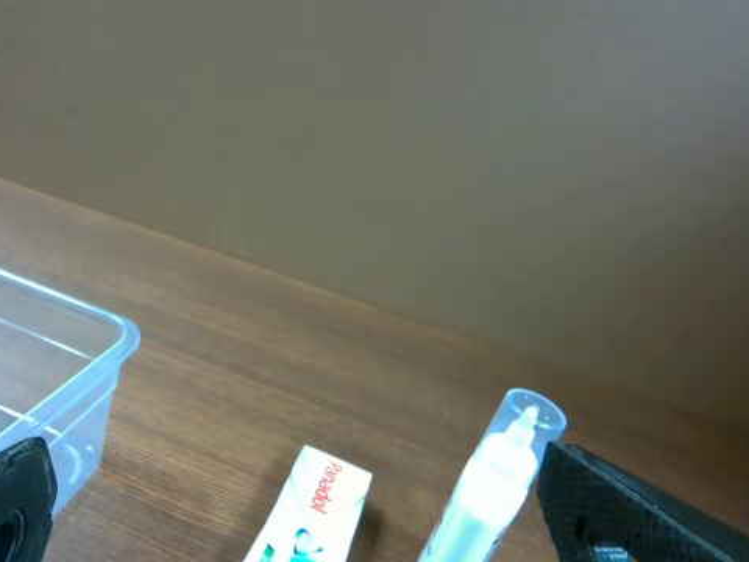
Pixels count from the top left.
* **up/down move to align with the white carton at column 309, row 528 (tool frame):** Down 6.9 inches.
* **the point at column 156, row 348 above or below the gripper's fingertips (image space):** Above.
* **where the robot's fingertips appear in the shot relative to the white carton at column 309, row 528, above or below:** Above.
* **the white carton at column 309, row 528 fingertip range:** 8.5 inches.
